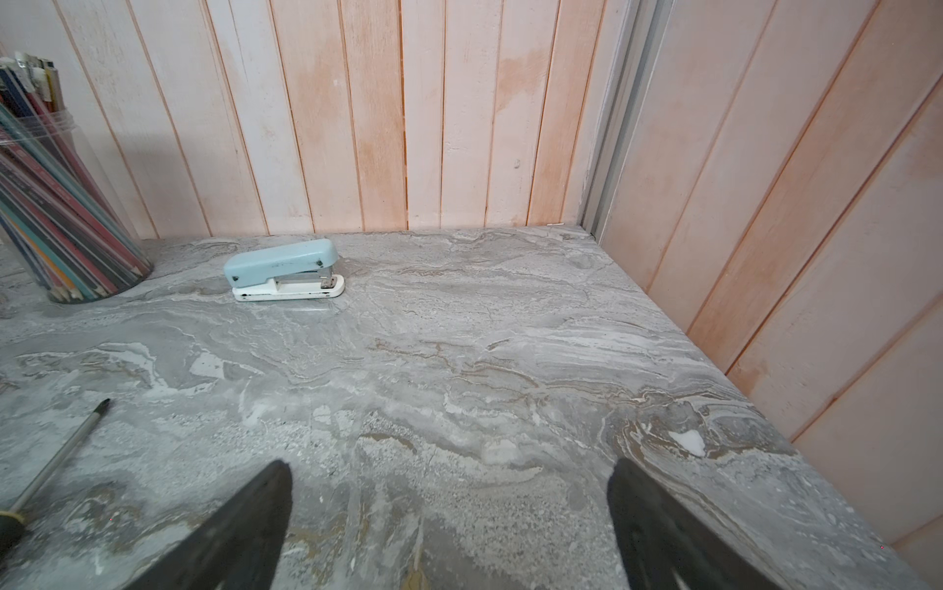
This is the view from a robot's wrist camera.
What forward distance along the approach axis separates the fingertips from the pale blue stapler in inches?
8.9
How far the fingers are from the pencil cup in inches?
16.0
The gripper needs to line up with the pale blue stapler; what side-to-side move does that take in inches? Use signs: + is right.
-5.8
